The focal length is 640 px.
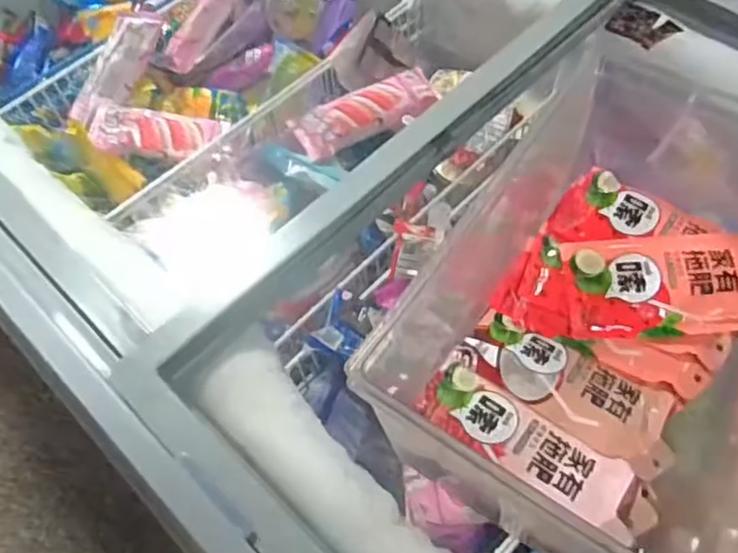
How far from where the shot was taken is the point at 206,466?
18.50 inches

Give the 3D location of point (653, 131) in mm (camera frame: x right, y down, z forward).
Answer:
(318, -162, 717)

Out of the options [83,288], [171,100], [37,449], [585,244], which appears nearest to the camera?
[585,244]

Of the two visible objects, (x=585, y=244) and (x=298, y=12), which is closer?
(x=585, y=244)

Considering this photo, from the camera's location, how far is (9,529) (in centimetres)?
125.7

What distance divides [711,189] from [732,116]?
9.2cm

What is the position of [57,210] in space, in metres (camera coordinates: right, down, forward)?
(-0.306, -0.065, 0.638)

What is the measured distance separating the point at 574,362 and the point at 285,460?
0.226 meters

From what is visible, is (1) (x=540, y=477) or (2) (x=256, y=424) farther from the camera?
(2) (x=256, y=424)

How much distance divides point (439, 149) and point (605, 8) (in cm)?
27.4

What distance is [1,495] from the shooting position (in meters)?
1.293

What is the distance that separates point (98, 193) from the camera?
0.849 m

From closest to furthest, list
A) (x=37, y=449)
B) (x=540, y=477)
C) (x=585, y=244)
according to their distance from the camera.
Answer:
(x=540, y=477) < (x=585, y=244) < (x=37, y=449)

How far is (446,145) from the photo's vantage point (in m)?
0.613

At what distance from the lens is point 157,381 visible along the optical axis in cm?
49.6

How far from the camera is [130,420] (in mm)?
488

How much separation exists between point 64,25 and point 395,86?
60.2 cm

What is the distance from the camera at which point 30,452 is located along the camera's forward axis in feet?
4.387

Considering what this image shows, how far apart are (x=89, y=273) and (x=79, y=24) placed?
644 millimetres

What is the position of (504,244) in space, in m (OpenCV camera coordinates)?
(0.103, -0.024, 0.487)

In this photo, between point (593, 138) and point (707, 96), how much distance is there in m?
0.147

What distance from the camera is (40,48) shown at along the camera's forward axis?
1.008 metres

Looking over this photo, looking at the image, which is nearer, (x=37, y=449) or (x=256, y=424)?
(x=256, y=424)
